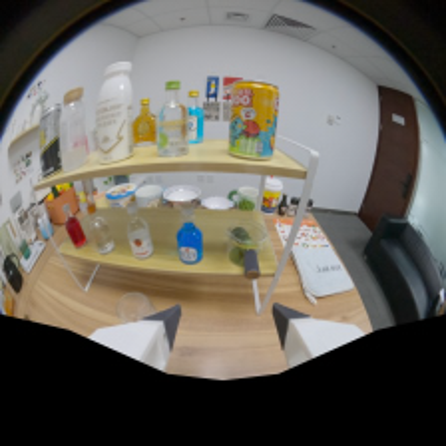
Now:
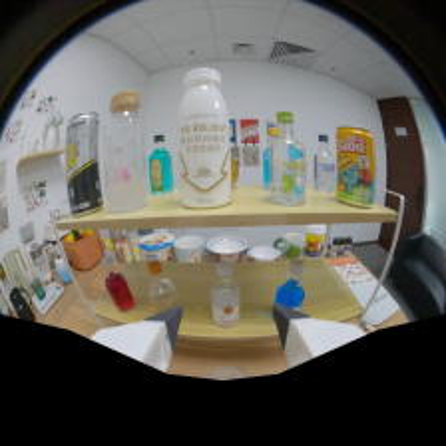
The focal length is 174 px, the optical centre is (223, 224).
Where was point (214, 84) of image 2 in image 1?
[123, 73]
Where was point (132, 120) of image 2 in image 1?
[75, 108]
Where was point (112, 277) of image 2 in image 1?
[69, 221]
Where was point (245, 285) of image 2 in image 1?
[171, 227]
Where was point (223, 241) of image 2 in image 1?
[179, 191]
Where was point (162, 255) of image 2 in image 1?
[124, 203]
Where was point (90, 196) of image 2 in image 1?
[54, 162]
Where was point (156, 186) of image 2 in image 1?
hidden
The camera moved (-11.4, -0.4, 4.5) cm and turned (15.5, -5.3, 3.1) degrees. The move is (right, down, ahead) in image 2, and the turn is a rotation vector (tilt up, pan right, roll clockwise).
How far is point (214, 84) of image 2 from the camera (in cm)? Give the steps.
Same point in image 1: (123, 73)
Lens distortion: too large to triangulate
Depth ~ 12.9 cm
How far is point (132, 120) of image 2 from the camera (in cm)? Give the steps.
Same point in image 1: (75, 108)
Lens distortion: too large to triangulate
Depth ~ 14.2 cm
